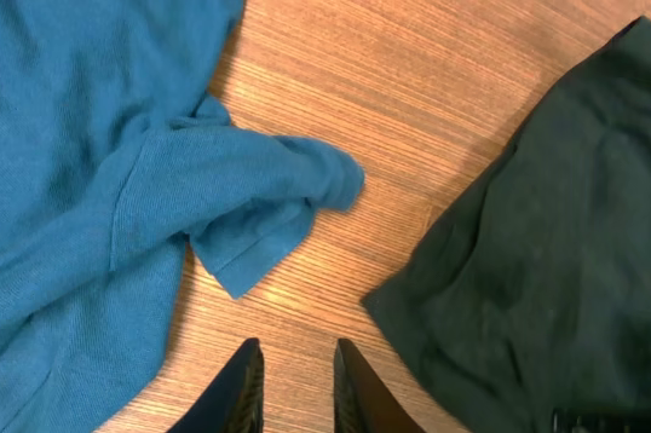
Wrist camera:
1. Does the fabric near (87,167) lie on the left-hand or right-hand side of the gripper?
Left
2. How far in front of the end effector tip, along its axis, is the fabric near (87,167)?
123 mm
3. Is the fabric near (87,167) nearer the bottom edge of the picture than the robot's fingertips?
No
